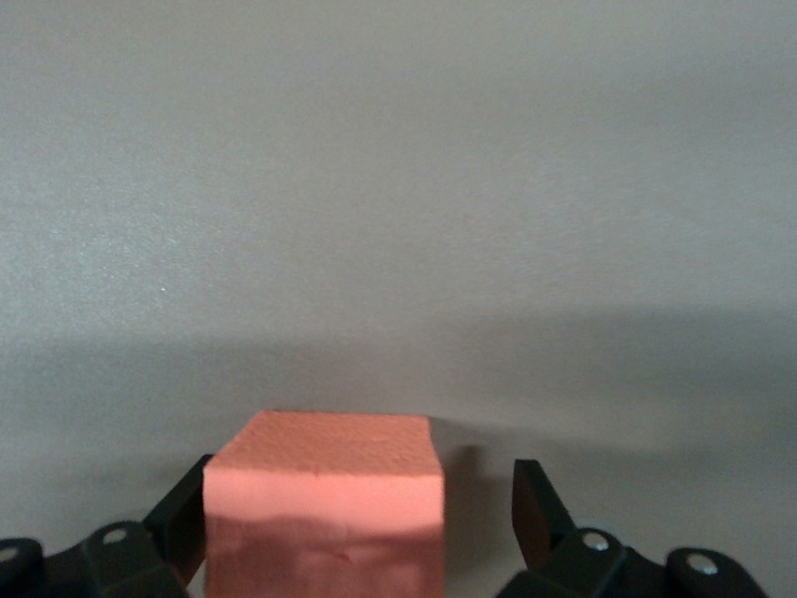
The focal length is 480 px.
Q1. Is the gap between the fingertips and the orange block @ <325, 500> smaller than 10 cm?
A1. Yes

